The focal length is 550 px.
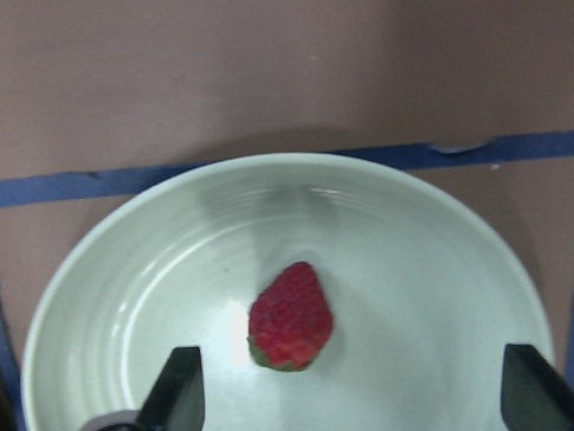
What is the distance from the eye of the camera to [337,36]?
18.9cm

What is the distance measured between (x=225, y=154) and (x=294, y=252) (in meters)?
0.04

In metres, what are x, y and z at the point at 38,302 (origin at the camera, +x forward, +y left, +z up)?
(0.225, 0.099, -0.035)

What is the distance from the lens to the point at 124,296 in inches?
8.36

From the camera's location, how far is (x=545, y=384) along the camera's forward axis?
0.12 meters

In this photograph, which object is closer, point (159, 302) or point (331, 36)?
point (331, 36)

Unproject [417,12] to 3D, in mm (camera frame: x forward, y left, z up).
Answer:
(186, -44, 68)

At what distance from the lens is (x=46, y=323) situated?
203 mm

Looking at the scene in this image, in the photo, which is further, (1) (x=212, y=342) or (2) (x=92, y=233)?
(1) (x=212, y=342)

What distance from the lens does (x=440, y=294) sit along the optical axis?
8.21 inches

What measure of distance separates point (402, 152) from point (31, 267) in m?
0.15

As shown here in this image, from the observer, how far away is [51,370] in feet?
0.70

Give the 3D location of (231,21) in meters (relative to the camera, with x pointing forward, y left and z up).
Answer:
(0.189, 0.019, 0.065)

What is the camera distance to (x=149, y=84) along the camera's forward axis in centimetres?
19.7

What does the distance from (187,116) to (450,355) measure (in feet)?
0.45

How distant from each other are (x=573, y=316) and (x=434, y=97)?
4.25 inches

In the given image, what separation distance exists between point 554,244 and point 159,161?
15.4 cm

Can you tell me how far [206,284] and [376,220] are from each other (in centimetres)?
7.0

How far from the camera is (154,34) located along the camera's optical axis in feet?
0.63

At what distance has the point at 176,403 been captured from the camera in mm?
119

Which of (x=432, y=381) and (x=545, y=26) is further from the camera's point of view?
(x=432, y=381)
